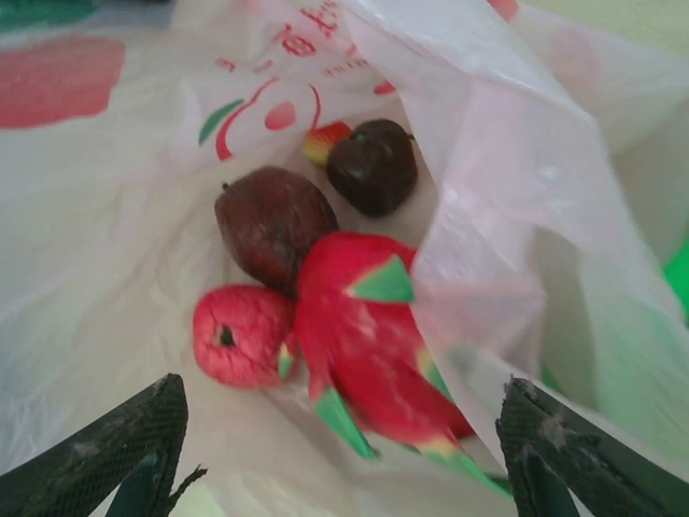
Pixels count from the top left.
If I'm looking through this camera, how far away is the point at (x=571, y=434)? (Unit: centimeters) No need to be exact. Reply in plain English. The depth of the point at (x=571, y=434) is 7 centimetres.
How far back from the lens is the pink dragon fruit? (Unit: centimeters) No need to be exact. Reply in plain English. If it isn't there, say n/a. The pink dragon fruit lies at roughly 18 centimetres from the camera.
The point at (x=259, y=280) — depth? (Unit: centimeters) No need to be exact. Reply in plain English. Looking through the camera, the point at (x=259, y=280) is about 26 centimetres away.
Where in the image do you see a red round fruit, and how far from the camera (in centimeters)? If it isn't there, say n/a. (x=242, y=337), 23 centimetres
